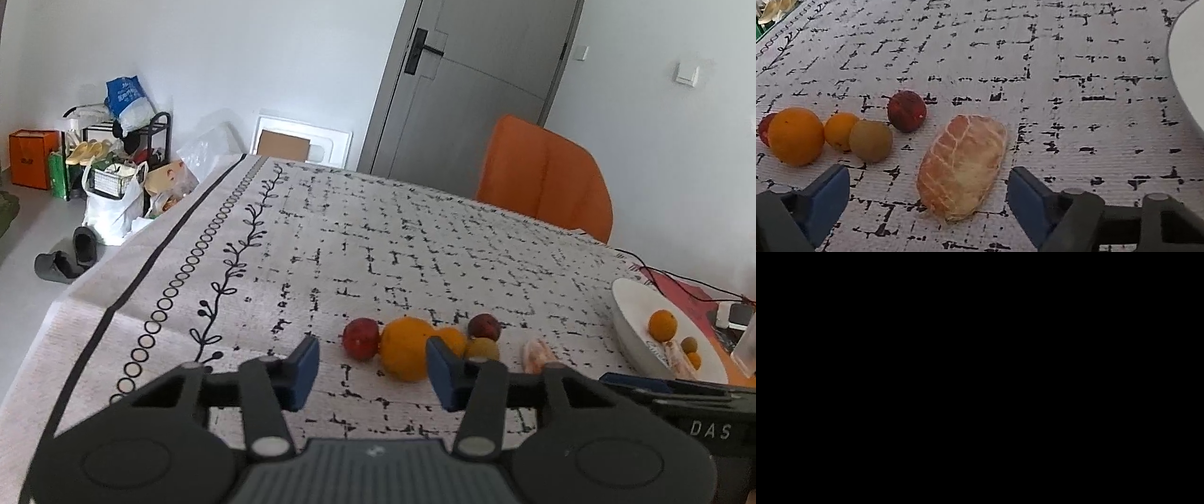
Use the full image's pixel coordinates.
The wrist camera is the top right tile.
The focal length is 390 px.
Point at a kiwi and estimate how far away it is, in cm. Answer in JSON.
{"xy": [869, 141], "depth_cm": 22.5}
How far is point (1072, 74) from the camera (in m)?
0.245
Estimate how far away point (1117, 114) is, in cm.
20.7
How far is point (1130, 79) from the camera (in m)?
0.225
